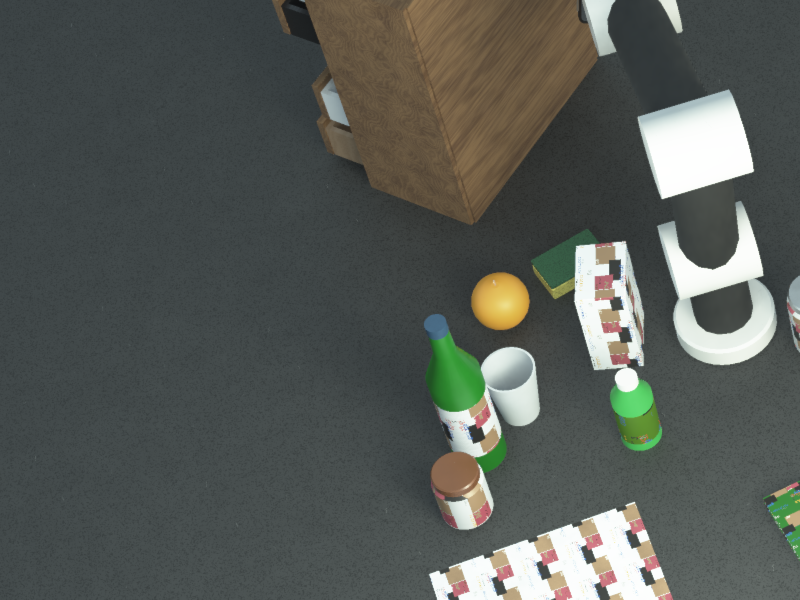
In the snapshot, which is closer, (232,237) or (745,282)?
(745,282)

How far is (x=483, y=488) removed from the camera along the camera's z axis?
12.713 ft

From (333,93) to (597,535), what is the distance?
820 mm

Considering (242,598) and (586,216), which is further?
(586,216)

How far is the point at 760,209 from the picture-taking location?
414.6cm

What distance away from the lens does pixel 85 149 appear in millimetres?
4524

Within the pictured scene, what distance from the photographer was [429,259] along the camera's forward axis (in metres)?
4.228

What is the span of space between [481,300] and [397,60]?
0.364 meters

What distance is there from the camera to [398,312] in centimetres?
417.9

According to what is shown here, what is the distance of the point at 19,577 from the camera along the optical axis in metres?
4.038

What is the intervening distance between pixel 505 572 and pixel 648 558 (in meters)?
0.195

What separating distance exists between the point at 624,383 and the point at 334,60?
66.0 cm

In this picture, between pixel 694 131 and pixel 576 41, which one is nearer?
pixel 694 131

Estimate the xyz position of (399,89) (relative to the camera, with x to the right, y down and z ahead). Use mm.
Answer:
(-1, -300, 4061)

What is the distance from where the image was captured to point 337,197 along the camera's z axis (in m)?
4.343

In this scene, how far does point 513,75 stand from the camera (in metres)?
4.196

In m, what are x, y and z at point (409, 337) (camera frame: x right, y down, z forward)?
(0.014, 0.055, 4.146)
